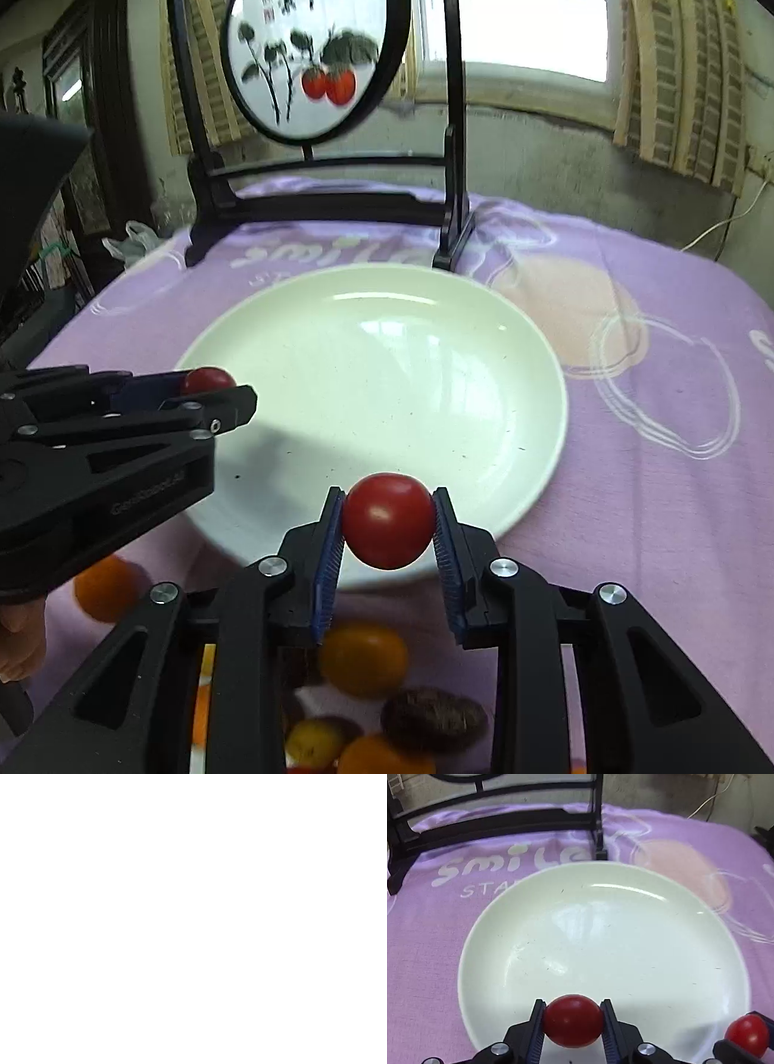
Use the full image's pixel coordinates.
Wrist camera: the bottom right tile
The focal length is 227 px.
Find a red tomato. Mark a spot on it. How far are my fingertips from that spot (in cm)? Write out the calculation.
Where the fingertips would meet: pixel (571, 1010), depth: about 13.1 cm
Red tomato: pixel (572, 1020), depth: about 10.2 cm
Ahead = object depth - fingertip depth = 10.2 - 13.1 = -2.9 cm
Right of the fingertips: about 0.1 cm
Down from the fingertips: about -0.2 cm
Distance = sqrt(ahead^2 + right^2 + down^2) = sqrt((-2.9)^2 + 0.1^2 + (-0.2)^2) = 2.9 cm
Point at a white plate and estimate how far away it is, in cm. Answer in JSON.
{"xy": [612, 937], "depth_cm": 22.2}
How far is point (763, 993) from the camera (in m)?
0.185
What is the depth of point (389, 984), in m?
0.187
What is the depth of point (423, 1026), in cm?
16.7
